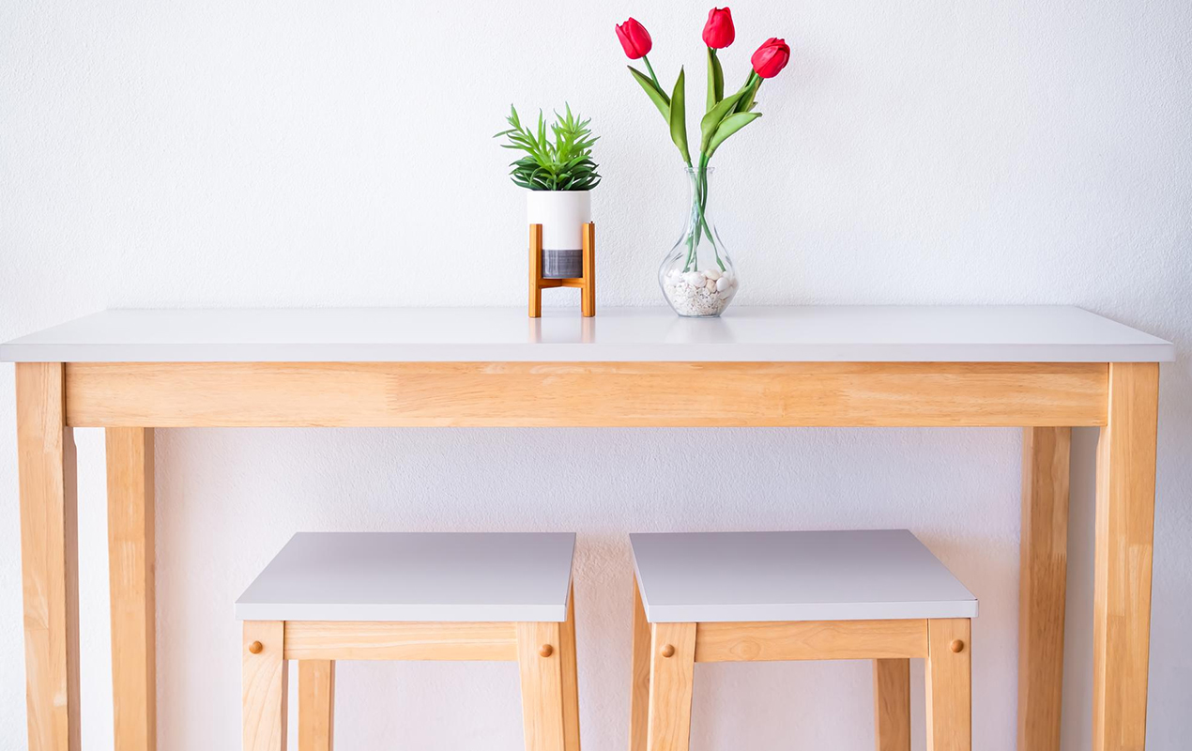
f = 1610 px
In real life, the wooden plant stand is about 0.13 metres long.
The estimate for the length of the glass vase is 0.19 metres.
A grasp on the white ceramic pot requires a jaw opening of about 0.08 metres.
